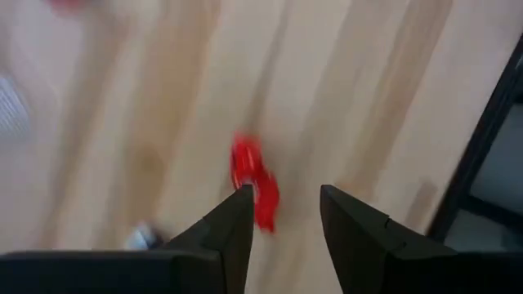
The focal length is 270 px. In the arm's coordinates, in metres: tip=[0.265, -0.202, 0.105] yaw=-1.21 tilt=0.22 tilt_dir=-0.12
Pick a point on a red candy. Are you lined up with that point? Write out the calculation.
Red candy: at (249, 171)
Where the gripper would land: (263, 153)
Gap right in the image: about -0.012 m
Gap up in the image: about -0.010 m
Image right, in the arm's axes = (cos(yaw), sin(yaw)) = (cos(-1.21), sin(-1.21)) = (0.353, -0.936)
Image up, in the arm's axes = (-sin(yaw), cos(yaw)) = (0.936, 0.353)
Move = gap right * image right + gap up * image up = -0.012 * (0.353, -0.936) + (-0.010) * (0.936, 0.353) = (-0.014, 0.008) m
Target = tip + move = (0.265, -0.202) + (-0.014, 0.008) = (0.251, -0.194) m
Distance to move = sqrt((-0.014)^2 + 0.008^2) = 0.016 m
Lined up (within 0.02 m)? 0.016 < 0.02, so yes
